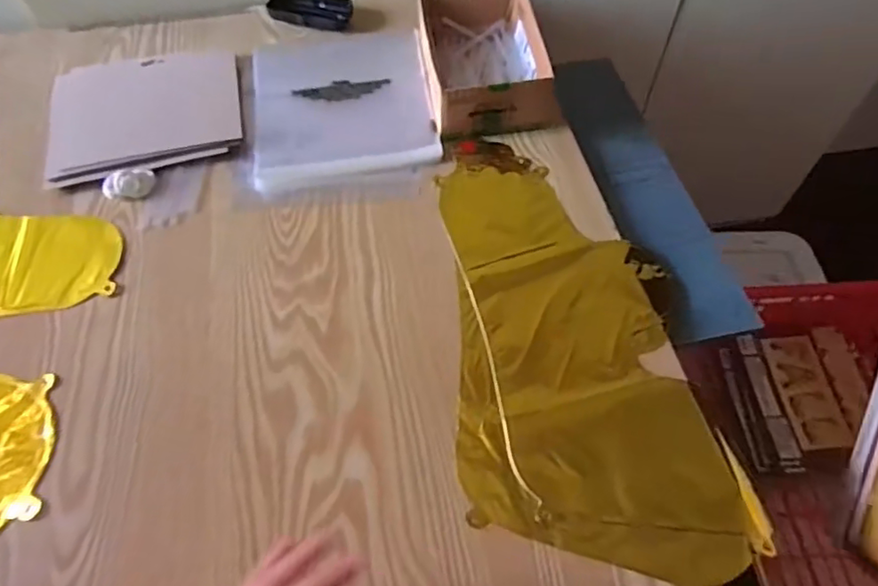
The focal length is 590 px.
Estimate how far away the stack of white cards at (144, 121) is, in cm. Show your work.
Endpoints: (47, 132), (240, 93)
Actual size ≈ 22.2 cm
Size in the image = √((240 − 47)² + (132 − 93)²) = 197 px
Distance = focal length × actual size ÷ size in the image = 590 × 22.2 ÷ 197 = 66.5 cm
